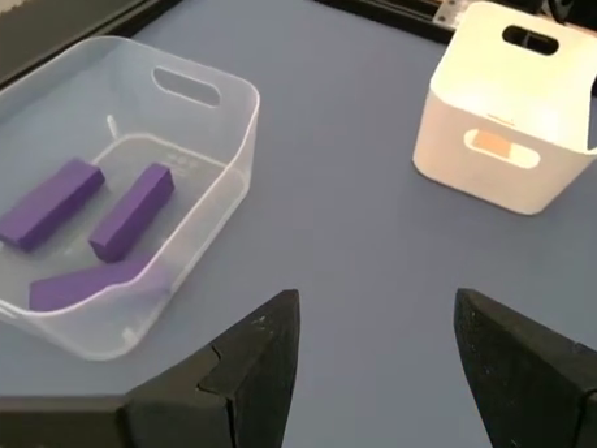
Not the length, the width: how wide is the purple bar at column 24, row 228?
30 millimetres
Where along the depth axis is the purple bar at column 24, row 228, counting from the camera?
269 millimetres
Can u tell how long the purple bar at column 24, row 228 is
75 millimetres
